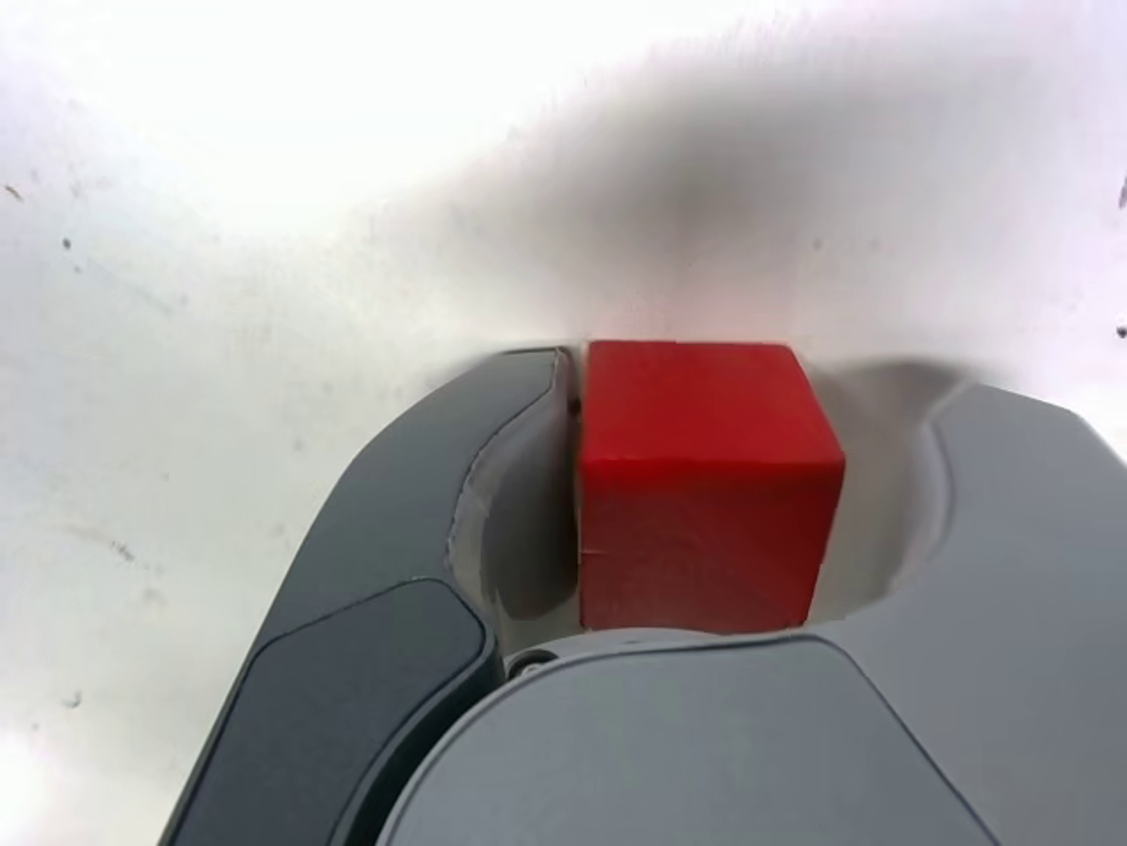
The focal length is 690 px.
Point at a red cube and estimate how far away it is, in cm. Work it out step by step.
Pixel: (705, 478)
Opposite edges: (579, 484), (840, 490)
Size in pixels = sqrt((840 - 579)**2 + (490 - 484)**2) = 261 px
True size ~ 3.9 cm
Depth = focal length * true size / size in pixels = 690 * 3.9 / 261 = 10.3 cm
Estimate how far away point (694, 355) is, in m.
0.131
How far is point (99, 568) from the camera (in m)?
0.179
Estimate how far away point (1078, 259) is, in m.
0.122
